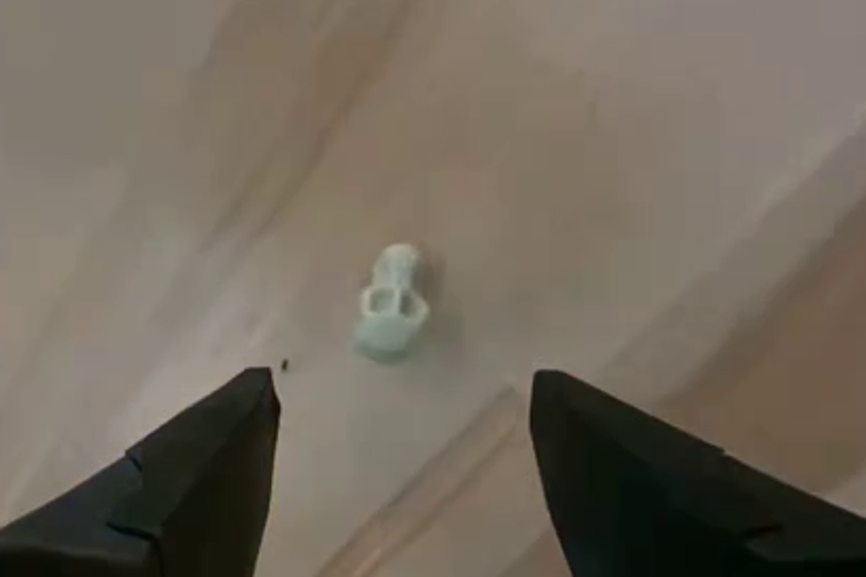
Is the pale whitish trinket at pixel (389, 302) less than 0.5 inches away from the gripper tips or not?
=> No.
